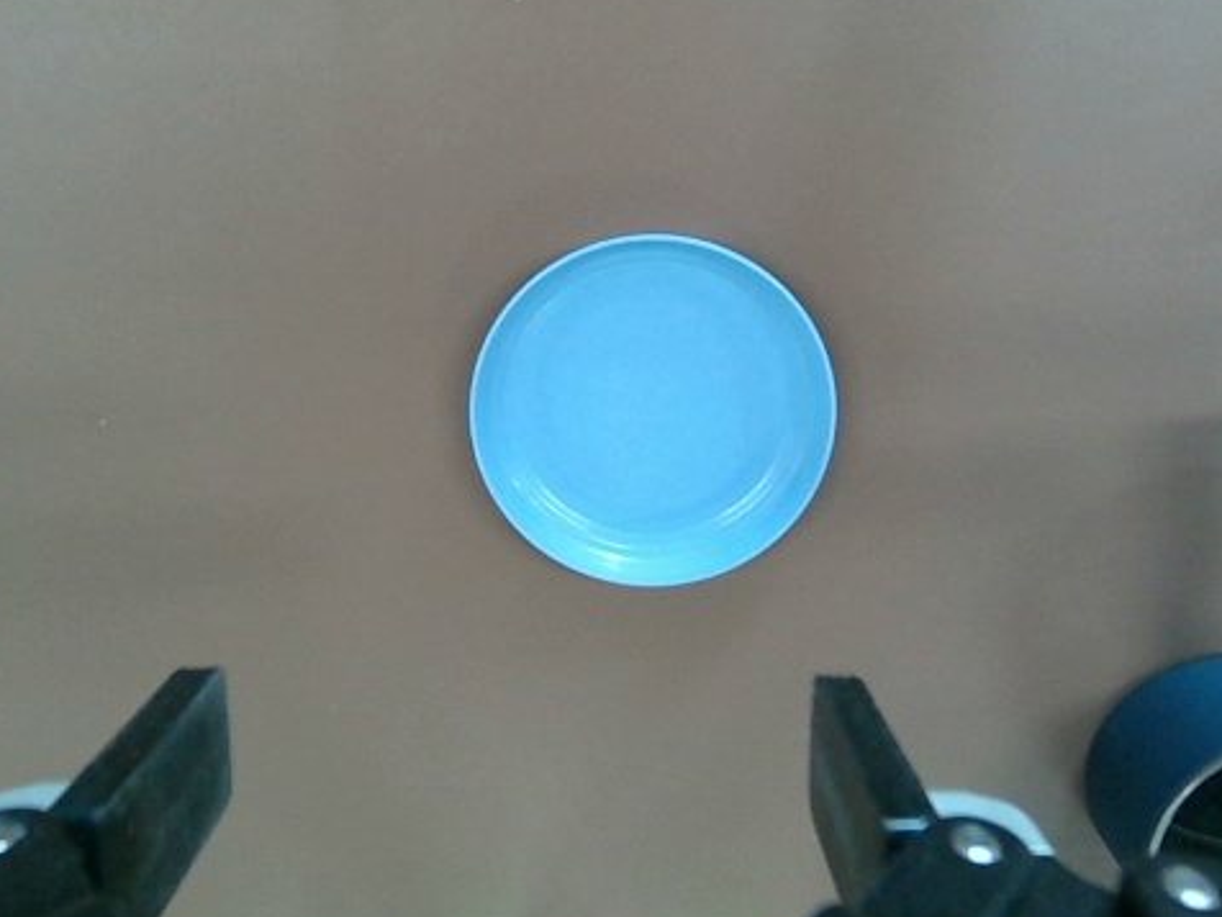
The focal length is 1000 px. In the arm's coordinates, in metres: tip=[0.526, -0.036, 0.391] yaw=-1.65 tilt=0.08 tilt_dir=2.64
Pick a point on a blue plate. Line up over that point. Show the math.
Blue plate: at (653, 414)
Spot straight below the gripper: (590, 313)
Gap right in the picture ≈ 0.035 m
Gap up in the picture ≈ -0.058 m
Picture right, in the arm's axes = (cos(yaw), sin(yaw)) = (cos(-1.65), sin(-1.65)) = (-0.079, -0.997)
Picture up, in the arm's axes = (-sin(yaw), cos(yaw)) = (0.997, -0.079)
Move = gap right · picture right + gap up · picture up = 0.035 · (-0.079, -0.997) + (-0.058) · (0.997, -0.079) = (-0.061, -0.030) m
Target = tip + move = (0.526, -0.036) + (-0.061, -0.030) = (0.465, -0.066) m
Distance to move = √((-0.061)² + (-0.030)²) = 0.068 m
Lined up before moving (within 0.02 m)? 0.068 ≥ 0.02, so no
